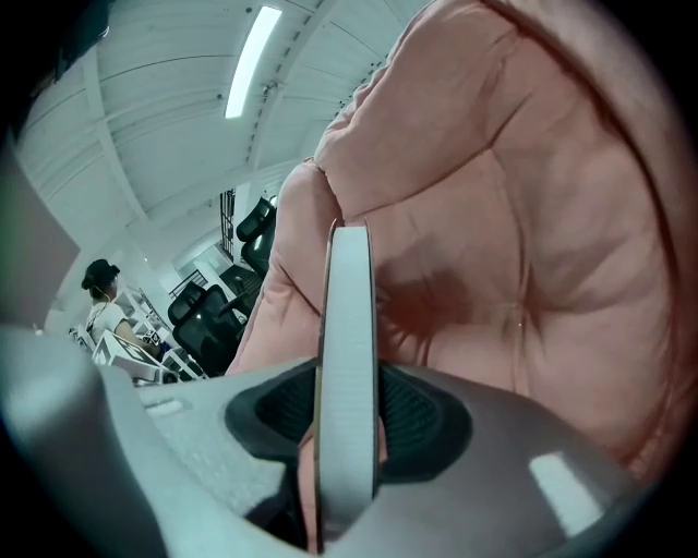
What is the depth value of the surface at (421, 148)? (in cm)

Roughly 13.1 cm.

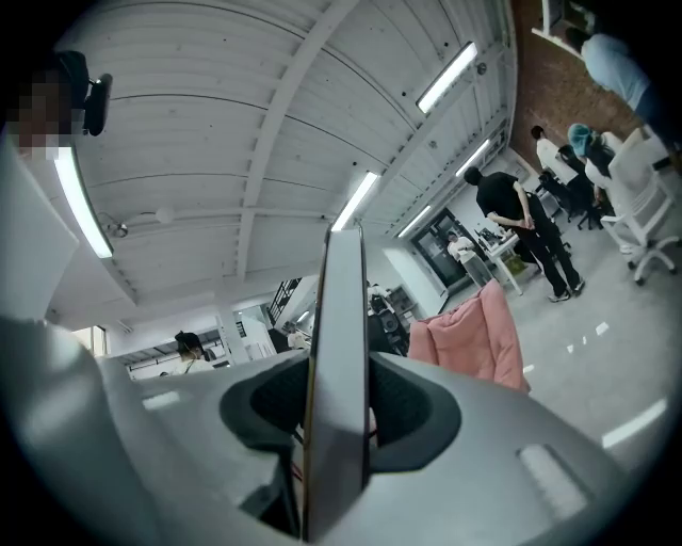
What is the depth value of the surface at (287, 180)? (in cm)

Roughly 183.0 cm.

